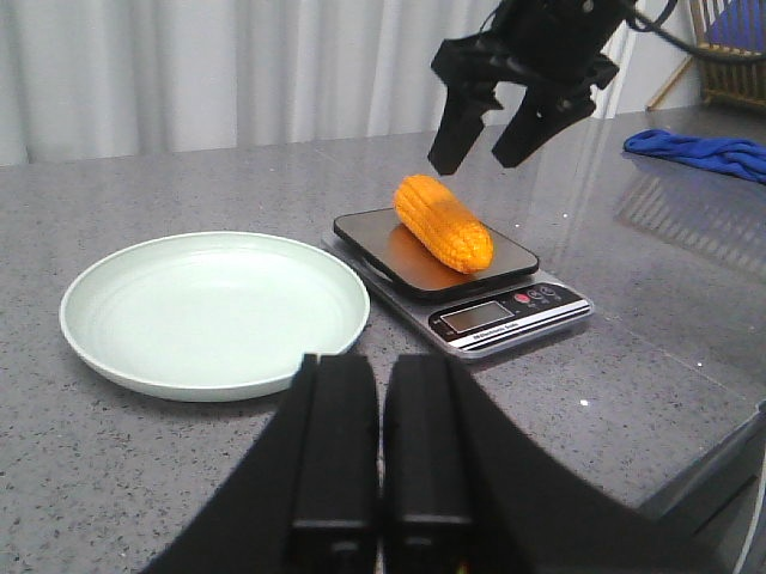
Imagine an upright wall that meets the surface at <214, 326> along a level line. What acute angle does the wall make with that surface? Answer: 89 deg
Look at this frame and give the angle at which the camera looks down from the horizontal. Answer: 30 deg
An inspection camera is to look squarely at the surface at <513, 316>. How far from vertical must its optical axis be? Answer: 2 deg
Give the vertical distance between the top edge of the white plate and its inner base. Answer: 0.022 meters
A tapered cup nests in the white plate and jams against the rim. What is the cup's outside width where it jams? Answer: 0.189 meters
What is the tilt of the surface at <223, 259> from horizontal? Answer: 23 deg
